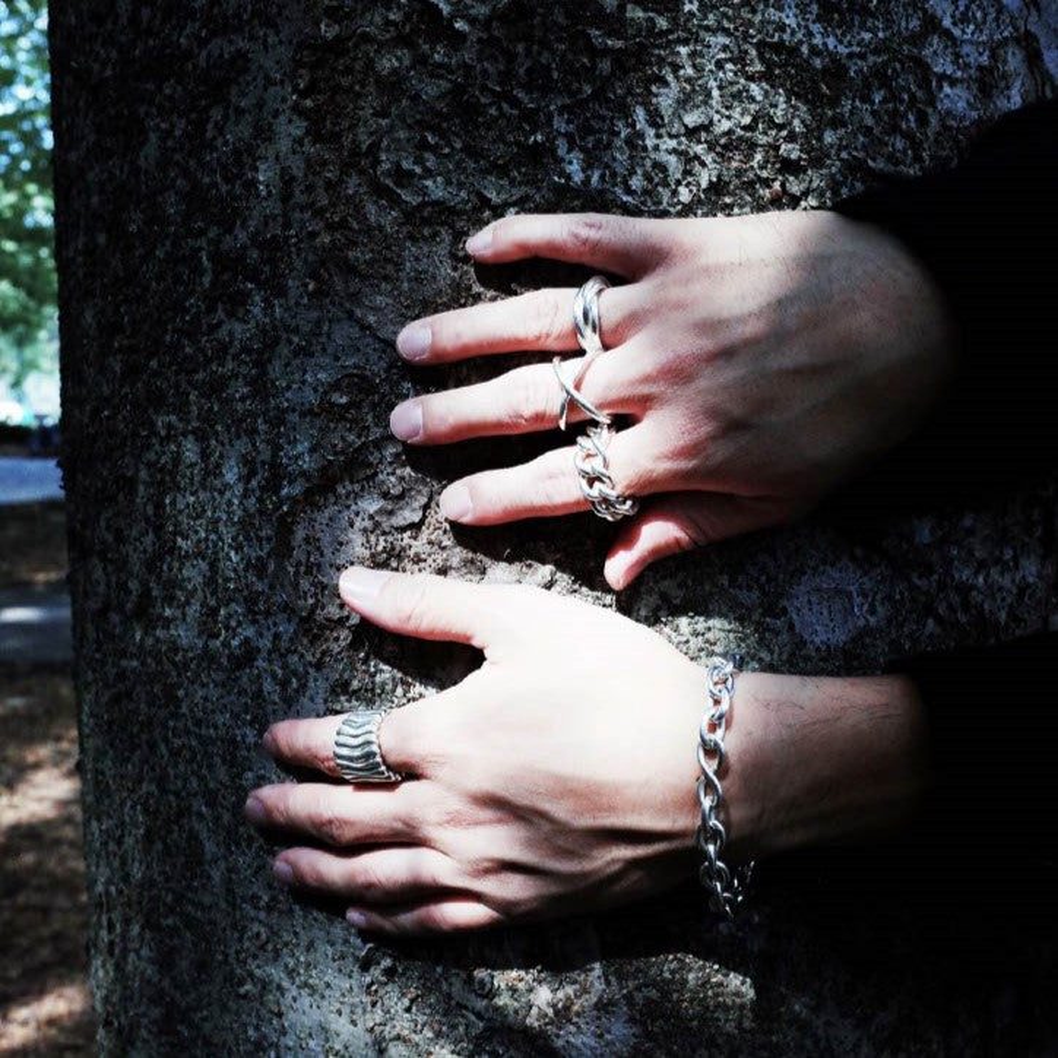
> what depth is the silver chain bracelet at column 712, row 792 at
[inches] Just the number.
17.0
